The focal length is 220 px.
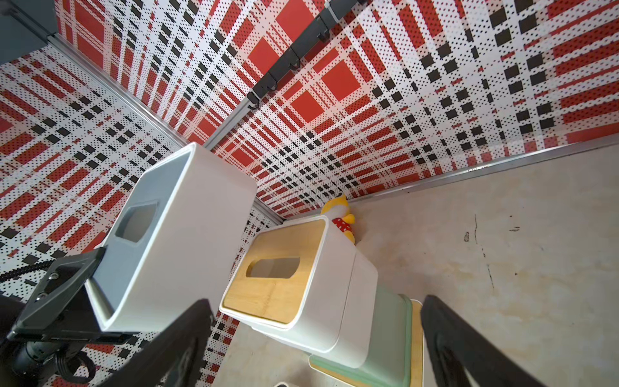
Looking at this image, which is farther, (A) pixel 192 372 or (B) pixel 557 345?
(B) pixel 557 345

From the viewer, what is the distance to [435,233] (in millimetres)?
499

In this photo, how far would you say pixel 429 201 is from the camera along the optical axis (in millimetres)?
560

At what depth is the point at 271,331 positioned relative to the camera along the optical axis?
25.5cm

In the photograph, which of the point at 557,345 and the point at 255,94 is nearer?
the point at 557,345

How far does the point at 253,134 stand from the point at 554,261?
73.8cm

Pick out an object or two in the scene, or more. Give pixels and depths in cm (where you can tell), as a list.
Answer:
- pale-green box (391, 331): 30.0 cm
- bamboo lid (278, 278)
- grey lid (163, 186)
- yellow toy (341, 218): 67.4 cm

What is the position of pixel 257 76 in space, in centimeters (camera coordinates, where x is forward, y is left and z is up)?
(54.6, 13.6, 26.9)

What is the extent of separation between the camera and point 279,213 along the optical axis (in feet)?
3.50

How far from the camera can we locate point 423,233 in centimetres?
51.6

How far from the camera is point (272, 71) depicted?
48.5cm

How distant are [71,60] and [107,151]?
0.908ft

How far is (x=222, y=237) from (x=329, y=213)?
538 millimetres

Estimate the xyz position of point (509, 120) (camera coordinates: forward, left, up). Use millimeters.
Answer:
(463, -424, 140)

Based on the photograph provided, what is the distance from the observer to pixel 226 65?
549mm

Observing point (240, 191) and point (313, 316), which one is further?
point (313, 316)

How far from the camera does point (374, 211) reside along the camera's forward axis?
67.3 centimetres

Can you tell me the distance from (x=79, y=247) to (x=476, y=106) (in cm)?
106.6
